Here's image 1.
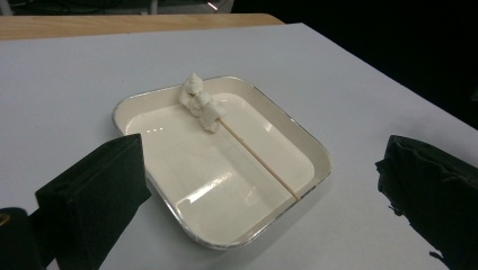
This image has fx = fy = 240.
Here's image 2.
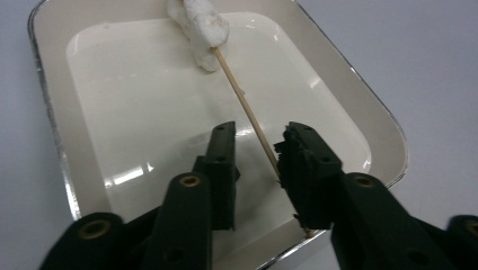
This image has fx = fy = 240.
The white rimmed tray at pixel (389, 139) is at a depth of 12.8 cm.
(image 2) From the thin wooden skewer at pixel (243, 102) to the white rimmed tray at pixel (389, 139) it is 8.1 cm.
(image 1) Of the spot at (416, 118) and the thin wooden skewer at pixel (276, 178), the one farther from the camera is the spot at (416, 118).
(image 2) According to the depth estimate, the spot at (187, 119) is 11.8 cm from the camera.
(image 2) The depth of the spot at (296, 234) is 10.0 cm.
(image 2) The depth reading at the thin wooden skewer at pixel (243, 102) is 11.3 cm.
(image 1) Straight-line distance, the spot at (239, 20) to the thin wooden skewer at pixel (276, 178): 38.7 cm.
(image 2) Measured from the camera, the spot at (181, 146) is 11.0 cm away.
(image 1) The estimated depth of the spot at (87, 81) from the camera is 23.0 cm.
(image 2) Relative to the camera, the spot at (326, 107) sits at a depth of 14.5 cm.
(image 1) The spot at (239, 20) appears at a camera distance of 48.7 cm.
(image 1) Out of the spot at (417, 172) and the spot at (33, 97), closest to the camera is the spot at (417, 172).
